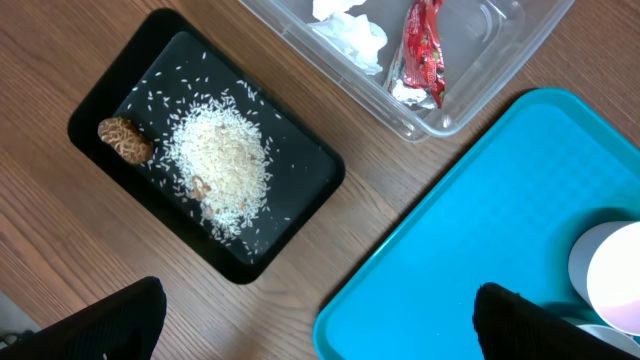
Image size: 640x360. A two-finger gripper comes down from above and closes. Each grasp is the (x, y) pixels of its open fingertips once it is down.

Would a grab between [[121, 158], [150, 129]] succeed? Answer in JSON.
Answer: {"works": true}

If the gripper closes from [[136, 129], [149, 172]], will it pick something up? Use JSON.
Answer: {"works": false, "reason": "finger_hits_object"}

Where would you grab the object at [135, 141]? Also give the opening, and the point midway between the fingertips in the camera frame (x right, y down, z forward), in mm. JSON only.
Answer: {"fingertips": [[117, 156], [145, 123]], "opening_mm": 53, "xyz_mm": [-226, -50, 384]}

